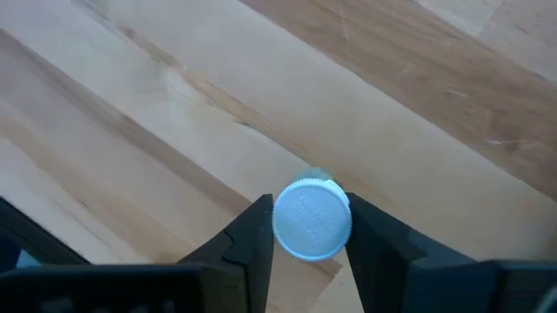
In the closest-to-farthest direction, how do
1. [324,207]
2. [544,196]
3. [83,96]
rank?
[324,207], [544,196], [83,96]

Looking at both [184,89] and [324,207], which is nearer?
[324,207]

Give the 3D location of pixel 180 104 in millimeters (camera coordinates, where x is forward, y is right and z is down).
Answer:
(161, -60, -30)

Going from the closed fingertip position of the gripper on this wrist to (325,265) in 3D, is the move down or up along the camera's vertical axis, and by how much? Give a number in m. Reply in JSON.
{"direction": "down", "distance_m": 0.044}

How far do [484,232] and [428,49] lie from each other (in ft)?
0.329

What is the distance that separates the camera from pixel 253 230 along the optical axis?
0.243 feet

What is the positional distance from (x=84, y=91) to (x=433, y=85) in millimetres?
198

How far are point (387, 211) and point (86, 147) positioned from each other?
0.601ft

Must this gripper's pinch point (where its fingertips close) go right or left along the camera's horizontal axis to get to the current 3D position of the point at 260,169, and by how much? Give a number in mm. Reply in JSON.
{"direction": "left", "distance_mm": 24}

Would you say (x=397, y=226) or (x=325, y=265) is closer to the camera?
(x=397, y=226)

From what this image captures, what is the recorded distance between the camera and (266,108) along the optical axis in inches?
6.12

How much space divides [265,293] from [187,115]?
11.3cm

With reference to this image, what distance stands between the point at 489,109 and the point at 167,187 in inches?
7.12

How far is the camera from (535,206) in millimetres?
144

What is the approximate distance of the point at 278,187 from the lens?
0.524ft

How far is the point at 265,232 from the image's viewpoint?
0.081 m

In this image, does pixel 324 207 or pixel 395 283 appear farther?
pixel 324 207

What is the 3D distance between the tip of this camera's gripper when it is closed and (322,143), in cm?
5.3

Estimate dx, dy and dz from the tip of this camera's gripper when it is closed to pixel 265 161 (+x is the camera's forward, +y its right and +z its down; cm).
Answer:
(5.0, -2.1, -1.6)

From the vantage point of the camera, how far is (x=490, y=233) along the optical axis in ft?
0.486

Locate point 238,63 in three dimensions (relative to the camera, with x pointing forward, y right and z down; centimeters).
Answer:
(15.5, -2.5, -5.1)

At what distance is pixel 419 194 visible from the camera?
5.92 inches

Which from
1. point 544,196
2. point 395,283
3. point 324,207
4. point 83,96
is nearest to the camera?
point 395,283

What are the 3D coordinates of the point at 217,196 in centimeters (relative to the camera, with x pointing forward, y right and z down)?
(16.5, -3.9, 2.3)

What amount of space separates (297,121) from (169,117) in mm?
74

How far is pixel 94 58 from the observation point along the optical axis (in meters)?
0.165

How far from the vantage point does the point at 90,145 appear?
0.563ft
